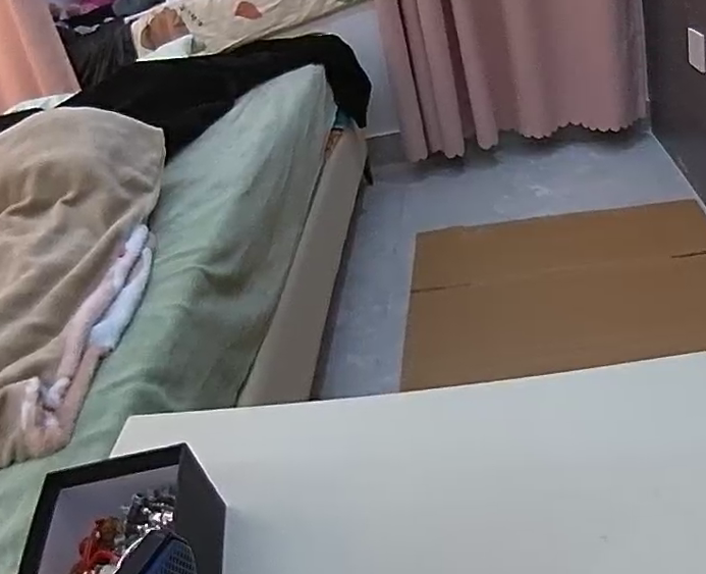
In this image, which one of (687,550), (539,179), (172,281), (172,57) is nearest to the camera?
(687,550)

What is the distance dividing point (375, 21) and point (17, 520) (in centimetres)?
153.1

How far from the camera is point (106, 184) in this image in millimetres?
750

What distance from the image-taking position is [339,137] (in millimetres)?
1398

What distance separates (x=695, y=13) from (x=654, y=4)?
1.033 ft

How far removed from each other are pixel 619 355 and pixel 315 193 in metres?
0.617

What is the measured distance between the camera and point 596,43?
1.470 metres

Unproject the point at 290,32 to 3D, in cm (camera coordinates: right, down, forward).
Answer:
(-19.4, -72.2, 167.9)

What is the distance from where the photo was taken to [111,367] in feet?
1.802

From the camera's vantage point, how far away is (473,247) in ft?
4.531

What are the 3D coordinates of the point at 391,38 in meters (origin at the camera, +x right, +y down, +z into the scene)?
(0.082, -0.644, 1.535)

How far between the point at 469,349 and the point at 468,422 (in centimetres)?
74.4

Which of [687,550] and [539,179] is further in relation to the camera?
[539,179]

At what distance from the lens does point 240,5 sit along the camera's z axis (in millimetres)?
1675

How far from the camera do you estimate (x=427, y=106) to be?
164.1 centimetres

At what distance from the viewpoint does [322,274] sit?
1133mm

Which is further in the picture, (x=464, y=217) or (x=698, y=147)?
(x=464, y=217)

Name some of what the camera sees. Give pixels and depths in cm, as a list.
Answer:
- box (201, 523): 31.9 cm
